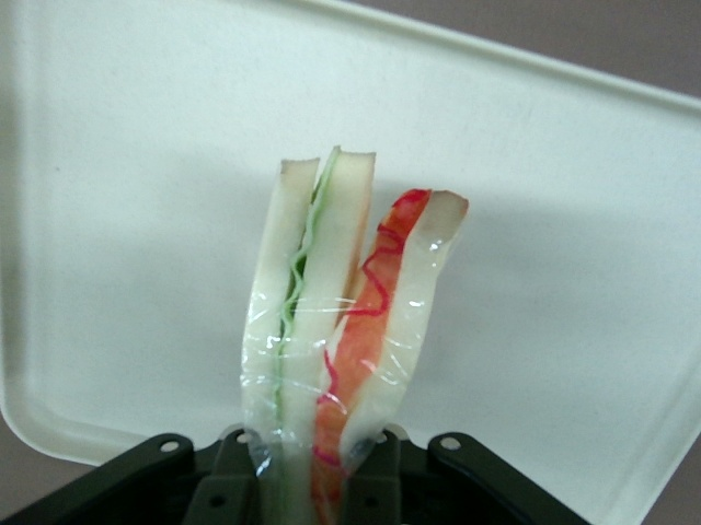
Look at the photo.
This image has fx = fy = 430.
Q: Between the spot at pixel (374, 392) and the wrapped sandwich at (340, 350), how far is it?
A: around 1.3cm
Q: camera to the wrapped sandwich at (340, 350) distance pls
A: around 10.7cm
Q: Tell me the distance between the camera and the spot at pixel (374, 392).
A: around 10.6cm
Q: Distance of the spot at pixel (368, 491) from the lens?
A: around 8.9cm
Q: Is it the case that the spot at pixel (315, 55) lies farther from the camera than the spot at pixel (669, 411)?
A: no
